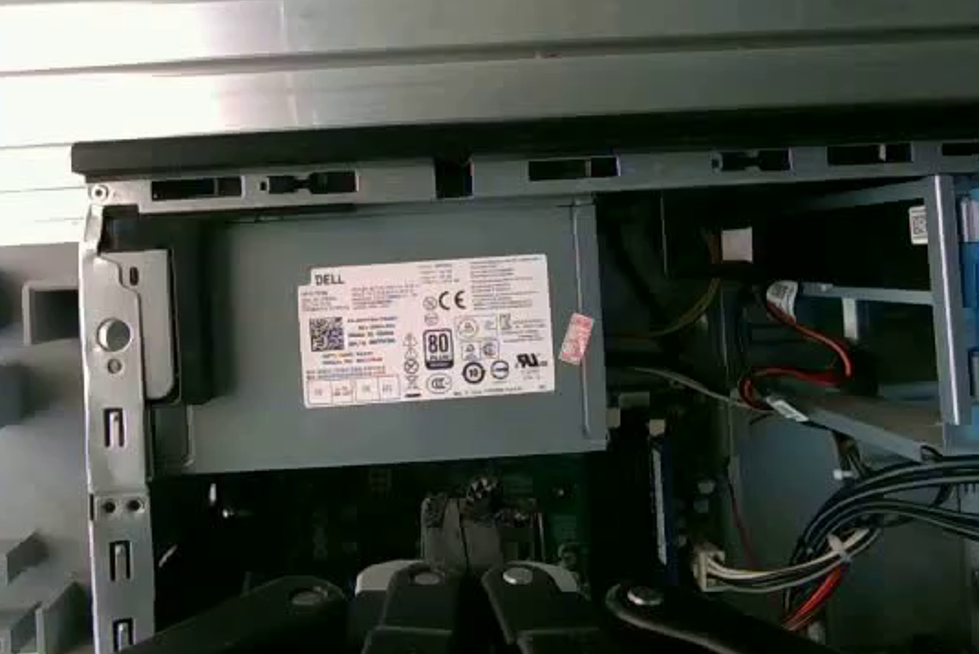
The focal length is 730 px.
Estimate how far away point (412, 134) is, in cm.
21.3
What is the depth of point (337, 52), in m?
0.383
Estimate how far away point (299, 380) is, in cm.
22.2
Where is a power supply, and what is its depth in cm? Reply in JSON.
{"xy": [399, 334], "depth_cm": 22.3}
